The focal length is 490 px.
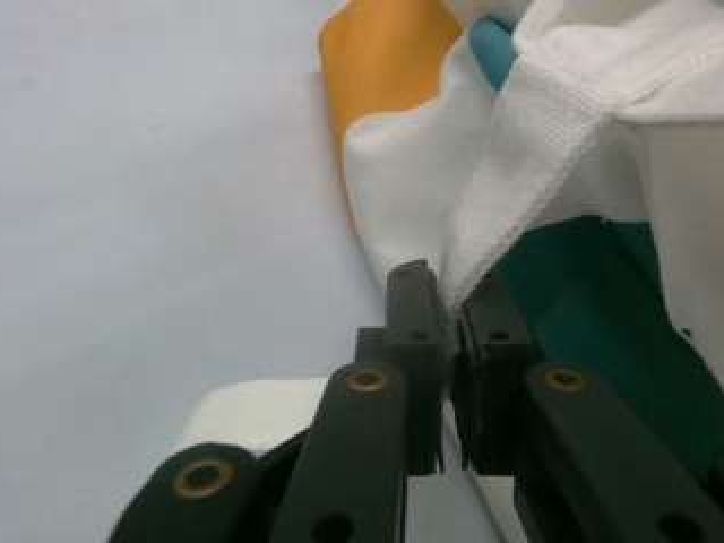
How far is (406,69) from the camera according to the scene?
0.550ft

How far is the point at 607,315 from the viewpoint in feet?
0.360

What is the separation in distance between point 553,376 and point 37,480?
4.79 inches

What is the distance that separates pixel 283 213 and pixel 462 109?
0.075m

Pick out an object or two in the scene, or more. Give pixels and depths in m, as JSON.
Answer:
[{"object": "white hem", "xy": [501, 193], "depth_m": 0.088}]

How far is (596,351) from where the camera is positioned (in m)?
0.108

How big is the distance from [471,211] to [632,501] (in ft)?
0.189

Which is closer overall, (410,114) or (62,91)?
(410,114)

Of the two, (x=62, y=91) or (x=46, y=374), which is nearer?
(x=46, y=374)

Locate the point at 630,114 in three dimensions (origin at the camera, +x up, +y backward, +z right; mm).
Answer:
(23, -70, 39)

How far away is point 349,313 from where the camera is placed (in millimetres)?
165

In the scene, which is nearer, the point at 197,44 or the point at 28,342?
the point at 28,342

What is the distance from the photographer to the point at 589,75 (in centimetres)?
7.4

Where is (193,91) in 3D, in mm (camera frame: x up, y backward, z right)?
(72, -200, -67)

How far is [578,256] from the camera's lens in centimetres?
12.0

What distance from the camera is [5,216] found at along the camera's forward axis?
0.154 metres

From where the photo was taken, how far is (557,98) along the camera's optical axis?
0.251 ft
